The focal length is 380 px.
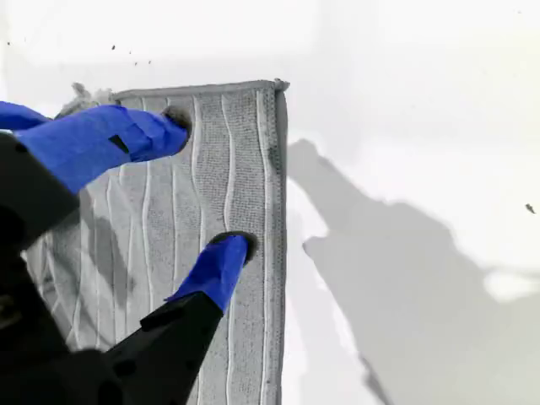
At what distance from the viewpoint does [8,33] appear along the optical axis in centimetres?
35.2

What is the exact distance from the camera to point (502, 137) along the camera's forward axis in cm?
12.3

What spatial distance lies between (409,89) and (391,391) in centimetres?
11.9

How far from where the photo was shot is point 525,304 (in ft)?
0.404

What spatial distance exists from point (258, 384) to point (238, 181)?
107 mm

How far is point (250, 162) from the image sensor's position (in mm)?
188

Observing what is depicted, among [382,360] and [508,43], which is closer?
[508,43]

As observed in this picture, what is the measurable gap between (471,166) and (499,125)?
1.5 centimetres

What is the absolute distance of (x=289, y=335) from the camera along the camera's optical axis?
0.616ft

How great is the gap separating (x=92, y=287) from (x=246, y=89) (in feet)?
0.724

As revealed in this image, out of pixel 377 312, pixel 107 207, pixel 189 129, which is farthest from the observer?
pixel 107 207

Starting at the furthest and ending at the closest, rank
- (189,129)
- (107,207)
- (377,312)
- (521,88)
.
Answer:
(107,207), (189,129), (377,312), (521,88)

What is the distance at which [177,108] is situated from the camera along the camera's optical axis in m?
0.214

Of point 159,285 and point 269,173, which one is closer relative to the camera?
point 269,173

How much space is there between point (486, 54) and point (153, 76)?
176 mm

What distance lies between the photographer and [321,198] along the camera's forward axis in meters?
0.167

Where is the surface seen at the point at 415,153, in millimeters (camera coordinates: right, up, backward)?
(52, 18, -140)

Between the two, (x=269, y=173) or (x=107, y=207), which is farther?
(x=107, y=207)

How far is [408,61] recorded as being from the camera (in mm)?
138

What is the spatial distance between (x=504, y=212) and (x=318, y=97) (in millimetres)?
82

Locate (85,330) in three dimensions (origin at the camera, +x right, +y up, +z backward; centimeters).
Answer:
(-15.7, -10.8, -32.2)

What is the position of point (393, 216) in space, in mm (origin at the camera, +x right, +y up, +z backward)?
(47, -6, -148)

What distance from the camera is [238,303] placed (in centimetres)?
20.9
